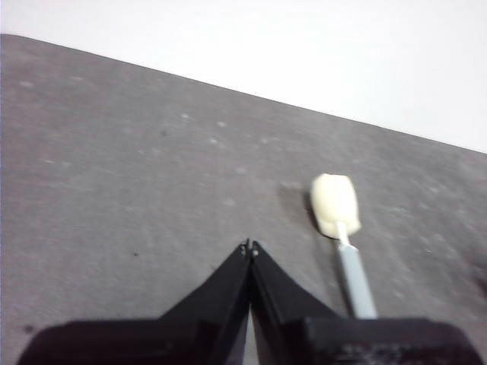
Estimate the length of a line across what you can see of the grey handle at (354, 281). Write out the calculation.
Real size ≈ 2.1 cm
Edges: (346, 284), (366, 278)
Size in the image = √((366 - 346)² + (284 - 278)²) = 21 px
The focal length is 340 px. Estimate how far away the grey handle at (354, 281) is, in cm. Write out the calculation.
Distance = focal length × real size / size in the image = 340 × 2.1 / 21 = 34.0 cm
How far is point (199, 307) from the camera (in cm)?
8.3
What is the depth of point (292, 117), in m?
0.749
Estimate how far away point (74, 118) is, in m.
0.478
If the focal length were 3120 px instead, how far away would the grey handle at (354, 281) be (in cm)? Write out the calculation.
Distance = focal length × real size / size in the image = 3120 × 2.1 / 21 = 312.0 cm
